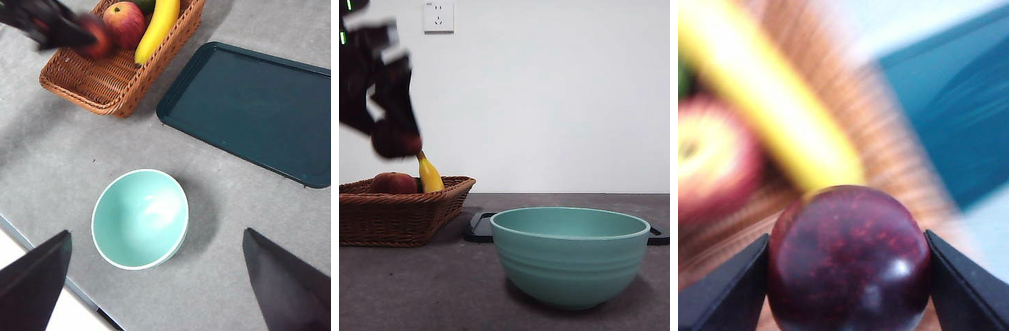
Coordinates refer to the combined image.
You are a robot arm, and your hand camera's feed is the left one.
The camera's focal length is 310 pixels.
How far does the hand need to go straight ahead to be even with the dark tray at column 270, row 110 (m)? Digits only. 0.311
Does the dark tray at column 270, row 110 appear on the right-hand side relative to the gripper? Yes
